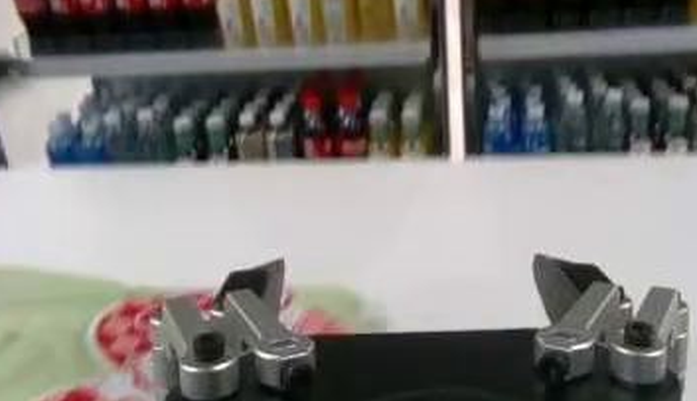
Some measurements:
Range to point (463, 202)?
0.47 meters
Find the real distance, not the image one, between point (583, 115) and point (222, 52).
0.76 meters
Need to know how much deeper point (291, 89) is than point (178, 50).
0.21 meters
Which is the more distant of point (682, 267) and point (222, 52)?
point (222, 52)
